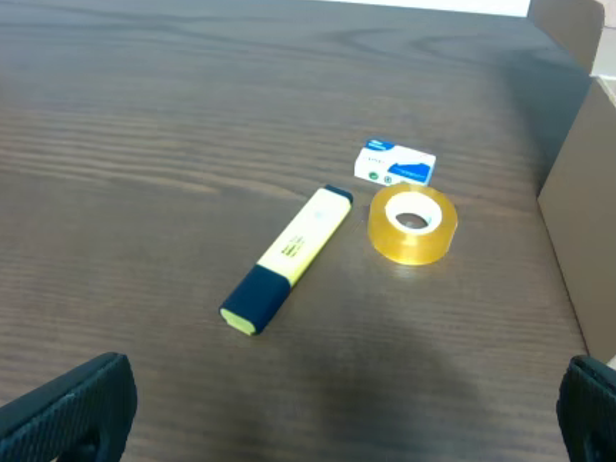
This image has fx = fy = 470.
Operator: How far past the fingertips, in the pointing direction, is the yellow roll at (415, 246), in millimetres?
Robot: 174 millimetres
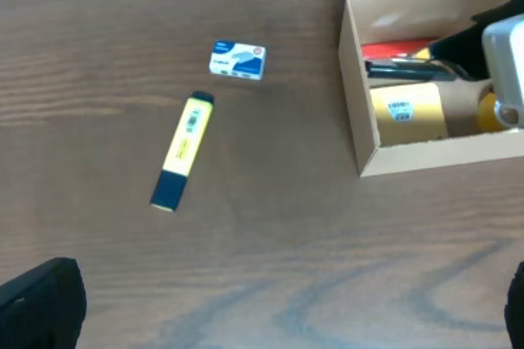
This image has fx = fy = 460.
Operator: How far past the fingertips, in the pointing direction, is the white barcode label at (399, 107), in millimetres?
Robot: 334 millimetres
